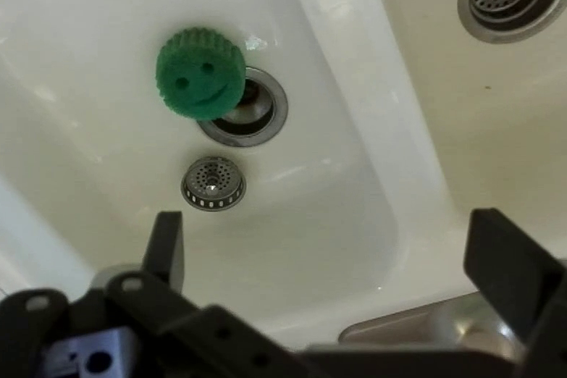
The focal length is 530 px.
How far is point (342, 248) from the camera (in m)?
0.59
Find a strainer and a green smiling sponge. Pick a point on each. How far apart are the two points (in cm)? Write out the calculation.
Strainer: pixel (212, 184), depth ≈ 67.2 cm
Green smiling sponge: pixel (199, 78), depth ≈ 57.4 cm
Offset in the image plane ≈ 11.9 cm
Depth offset = 67.2 − 57.4 = 9.8 cm
Total distance = √(offset in the image plane² + depth offset²) = √(11.9² + 9.8²) = 15.4 cm
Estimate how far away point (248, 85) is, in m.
0.61
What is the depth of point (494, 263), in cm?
14.4
